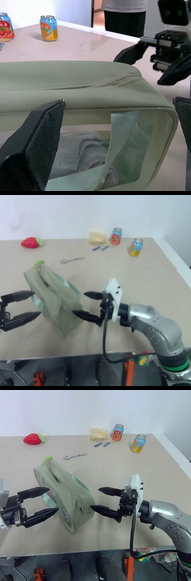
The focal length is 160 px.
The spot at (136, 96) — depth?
roughly 12.3 cm
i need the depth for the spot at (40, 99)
roughly 11.0 cm
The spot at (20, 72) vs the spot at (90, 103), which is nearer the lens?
the spot at (90, 103)
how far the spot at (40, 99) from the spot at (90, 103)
roughly 3.4 cm
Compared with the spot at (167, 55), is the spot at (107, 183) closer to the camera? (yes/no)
yes
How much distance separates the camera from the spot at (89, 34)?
roughly 75.3 cm
